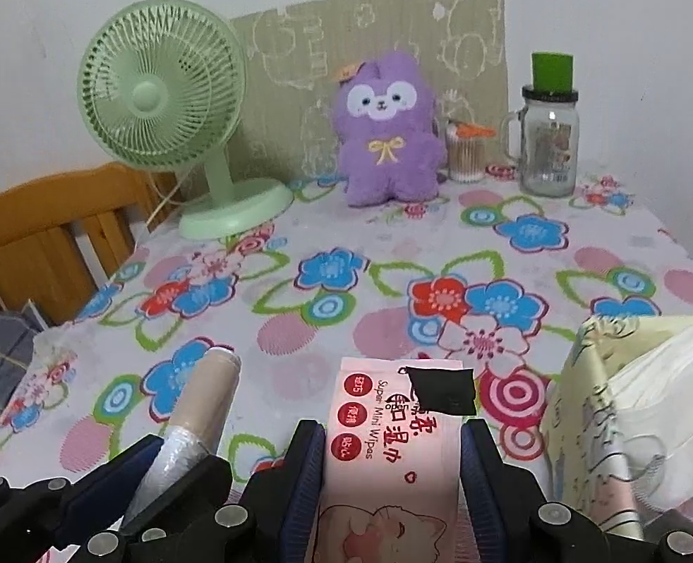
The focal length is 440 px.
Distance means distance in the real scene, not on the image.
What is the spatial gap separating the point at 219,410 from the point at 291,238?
1.266ft

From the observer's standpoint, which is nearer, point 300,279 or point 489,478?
point 489,478

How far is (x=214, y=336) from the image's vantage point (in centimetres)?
37.9

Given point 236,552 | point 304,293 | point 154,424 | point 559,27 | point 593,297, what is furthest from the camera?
point 559,27

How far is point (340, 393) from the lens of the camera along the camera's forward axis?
12.9 cm

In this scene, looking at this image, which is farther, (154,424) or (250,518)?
(154,424)

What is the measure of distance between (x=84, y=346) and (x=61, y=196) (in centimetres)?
48.7

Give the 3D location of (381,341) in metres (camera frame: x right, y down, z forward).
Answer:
(0.027, 0.046, 0.335)

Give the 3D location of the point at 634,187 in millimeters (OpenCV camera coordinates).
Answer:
(481, -173, 610)

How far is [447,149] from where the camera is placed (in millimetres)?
573

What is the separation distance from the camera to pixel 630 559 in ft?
0.184

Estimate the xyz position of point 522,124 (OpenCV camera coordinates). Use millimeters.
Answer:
(214, -202, 489)

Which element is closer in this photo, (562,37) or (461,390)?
(461,390)

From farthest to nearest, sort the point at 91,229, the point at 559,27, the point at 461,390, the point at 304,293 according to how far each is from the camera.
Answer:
the point at 91,229
the point at 559,27
the point at 304,293
the point at 461,390

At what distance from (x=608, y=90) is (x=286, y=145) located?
1.694ft

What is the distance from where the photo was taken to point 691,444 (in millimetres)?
137

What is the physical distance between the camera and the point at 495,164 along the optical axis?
2.071ft

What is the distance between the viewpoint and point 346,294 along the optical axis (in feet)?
1.300

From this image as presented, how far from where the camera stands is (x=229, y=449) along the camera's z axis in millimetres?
270

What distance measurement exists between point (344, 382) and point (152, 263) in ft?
1.591

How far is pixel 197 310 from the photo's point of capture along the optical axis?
0.421m

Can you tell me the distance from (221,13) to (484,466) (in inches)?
27.36

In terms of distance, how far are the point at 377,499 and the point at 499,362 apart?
212 mm
